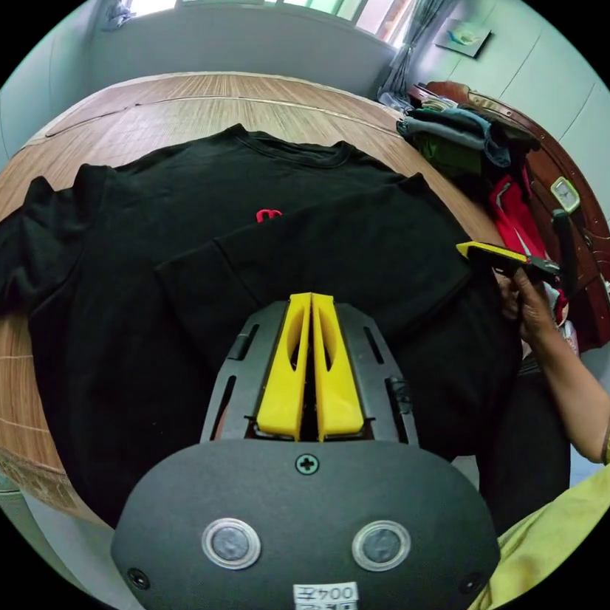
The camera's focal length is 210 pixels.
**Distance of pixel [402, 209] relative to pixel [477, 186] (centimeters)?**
94.6cm

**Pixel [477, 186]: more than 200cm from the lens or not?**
No

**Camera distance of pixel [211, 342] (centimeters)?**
18.8cm

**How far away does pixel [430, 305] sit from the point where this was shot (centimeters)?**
30.7cm

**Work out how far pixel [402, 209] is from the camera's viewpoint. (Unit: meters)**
0.422m

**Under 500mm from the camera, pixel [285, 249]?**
Yes

